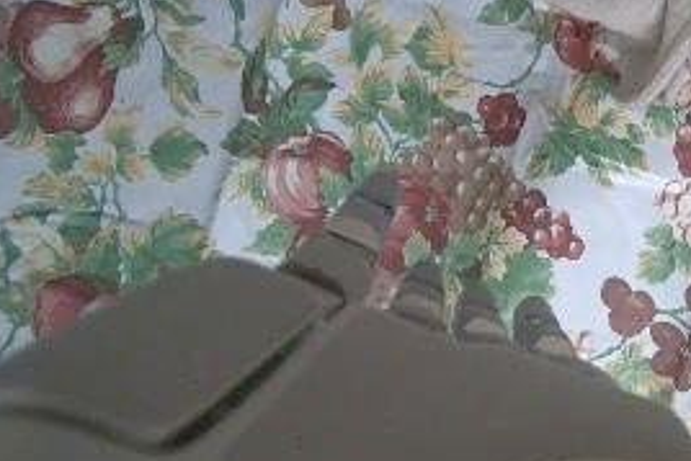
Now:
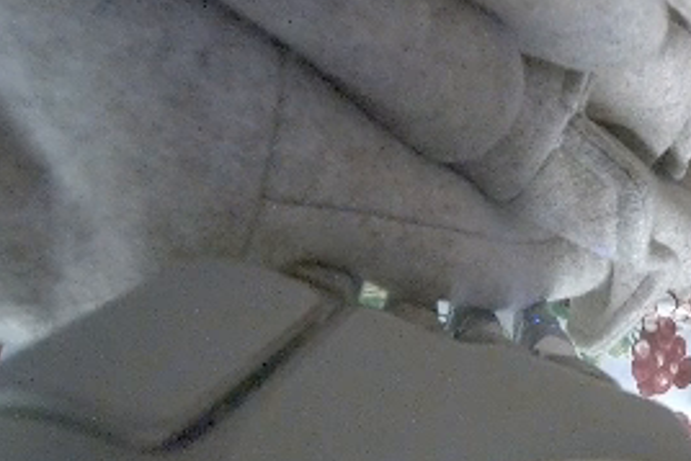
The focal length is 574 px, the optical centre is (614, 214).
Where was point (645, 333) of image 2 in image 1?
[690, 119]
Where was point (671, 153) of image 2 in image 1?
out of view
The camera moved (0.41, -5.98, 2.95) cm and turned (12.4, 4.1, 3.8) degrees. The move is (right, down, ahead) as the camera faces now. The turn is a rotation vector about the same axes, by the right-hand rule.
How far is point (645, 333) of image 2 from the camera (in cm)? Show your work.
Same point in image 1: (690, 119)
Lens distortion: small, but non-square pixels can throw off triangulation
Depth ≈ 46.8 cm
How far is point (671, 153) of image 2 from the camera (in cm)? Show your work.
Same point in image 1: out of view, so can't triangulate
Depth ≈ 28.2 cm
